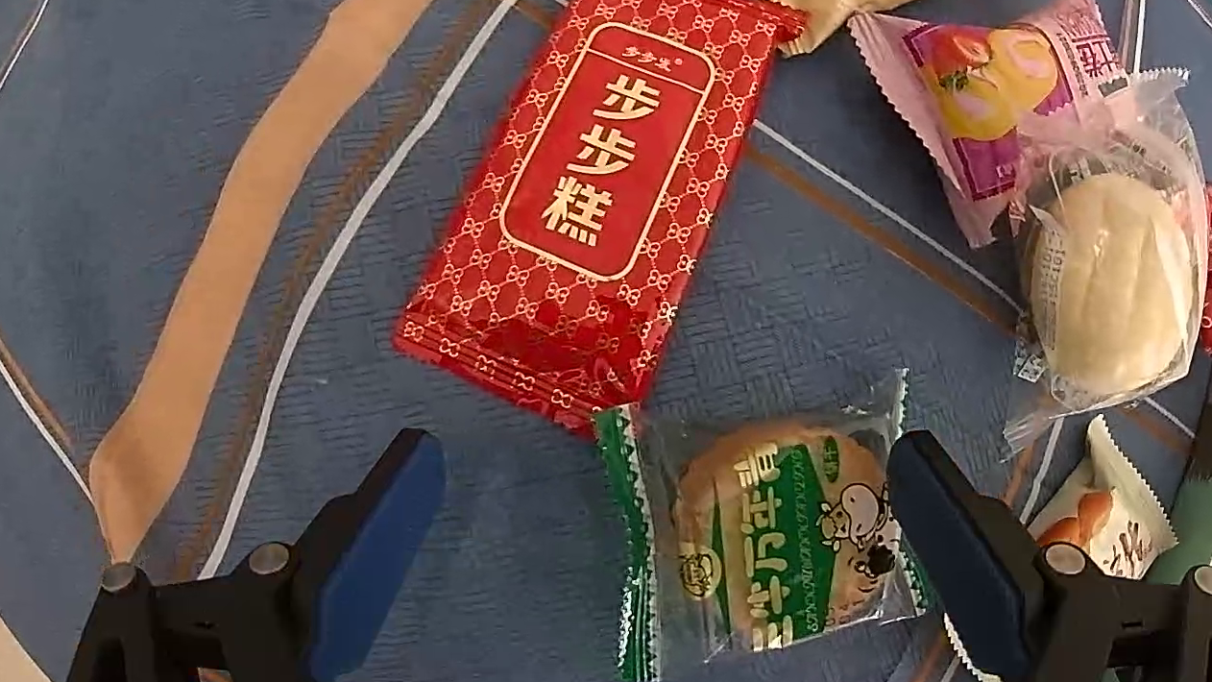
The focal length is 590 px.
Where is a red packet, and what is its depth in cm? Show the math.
Location: (549, 293)
Edge pixels: (496, 135), (707, 230)
Size in the image = sqrt((707 - 496)^2 + (230 - 135)^2) = 231 px
Real size ≈ 5.3 cm
Depth = focal length * real size / size in the image = 590 * 5.3 / 231 = 13.5 cm
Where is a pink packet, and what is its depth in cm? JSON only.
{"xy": [960, 85], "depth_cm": 12.8}
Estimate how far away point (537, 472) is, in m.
0.127
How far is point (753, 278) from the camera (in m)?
0.142
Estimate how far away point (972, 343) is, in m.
0.146
